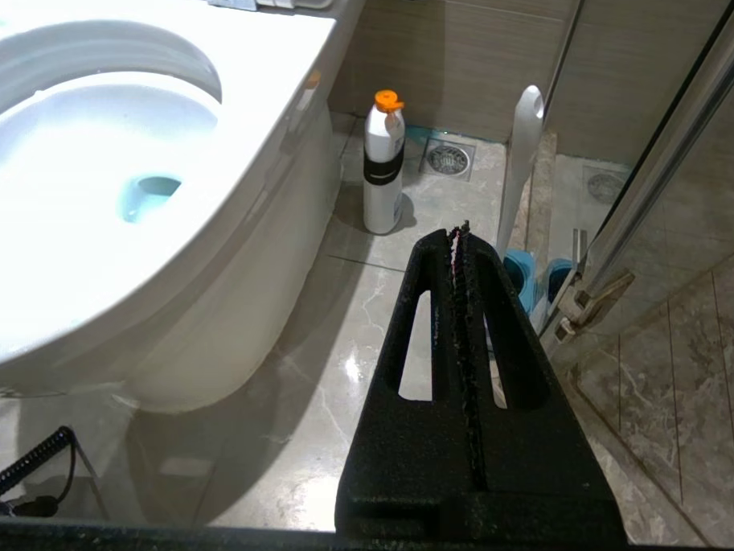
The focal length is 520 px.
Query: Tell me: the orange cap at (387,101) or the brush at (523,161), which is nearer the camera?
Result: the brush
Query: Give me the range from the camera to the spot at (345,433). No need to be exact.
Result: approximately 736 mm
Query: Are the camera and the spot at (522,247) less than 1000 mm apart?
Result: yes
